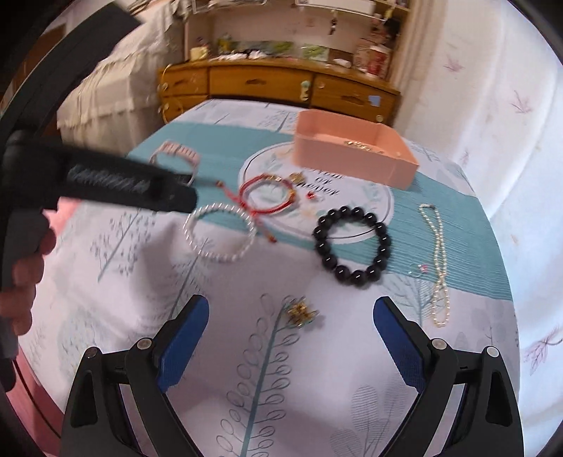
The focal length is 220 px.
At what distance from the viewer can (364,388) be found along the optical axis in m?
0.111

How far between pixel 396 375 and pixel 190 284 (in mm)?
160

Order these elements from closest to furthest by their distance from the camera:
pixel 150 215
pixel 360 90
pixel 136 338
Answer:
pixel 136 338 < pixel 150 215 < pixel 360 90

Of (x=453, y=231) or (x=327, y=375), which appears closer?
(x=327, y=375)

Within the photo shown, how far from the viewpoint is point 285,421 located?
0.097 metres

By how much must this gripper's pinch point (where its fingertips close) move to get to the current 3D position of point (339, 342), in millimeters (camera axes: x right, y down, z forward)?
(31, 32, 1)

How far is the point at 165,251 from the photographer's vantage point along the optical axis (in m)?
0.158

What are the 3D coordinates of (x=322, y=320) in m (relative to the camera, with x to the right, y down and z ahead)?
(0.022, 0.055, 0.139)

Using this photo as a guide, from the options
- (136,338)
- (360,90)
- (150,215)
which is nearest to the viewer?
(136,338)

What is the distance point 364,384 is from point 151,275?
0.172m

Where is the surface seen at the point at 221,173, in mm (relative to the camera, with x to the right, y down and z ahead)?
(-75, -71, 221)

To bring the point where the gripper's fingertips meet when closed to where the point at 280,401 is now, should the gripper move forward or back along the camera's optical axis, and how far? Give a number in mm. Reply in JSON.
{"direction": "back", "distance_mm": 25}

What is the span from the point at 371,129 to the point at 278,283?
1.055ft

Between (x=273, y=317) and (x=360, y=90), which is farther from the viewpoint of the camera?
(x=360, y=90)

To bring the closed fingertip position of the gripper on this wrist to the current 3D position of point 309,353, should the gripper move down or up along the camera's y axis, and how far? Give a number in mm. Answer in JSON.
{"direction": "down", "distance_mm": 36}

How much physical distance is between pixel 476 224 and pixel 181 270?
344 millimetres

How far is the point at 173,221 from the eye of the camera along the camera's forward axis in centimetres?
17.7

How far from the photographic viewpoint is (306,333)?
0.436ft

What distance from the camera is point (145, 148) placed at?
10.01 inches

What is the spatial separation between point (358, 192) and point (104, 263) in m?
0.262

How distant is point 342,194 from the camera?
0.708 ft

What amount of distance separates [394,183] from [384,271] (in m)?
0.138

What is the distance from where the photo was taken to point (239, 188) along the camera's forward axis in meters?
0.208

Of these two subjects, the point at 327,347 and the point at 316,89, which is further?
the point at 316,89

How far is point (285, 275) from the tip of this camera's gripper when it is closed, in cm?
3.0

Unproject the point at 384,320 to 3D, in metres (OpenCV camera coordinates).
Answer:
(0.042, 0.037, 0.086)

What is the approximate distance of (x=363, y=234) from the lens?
0.610 ft
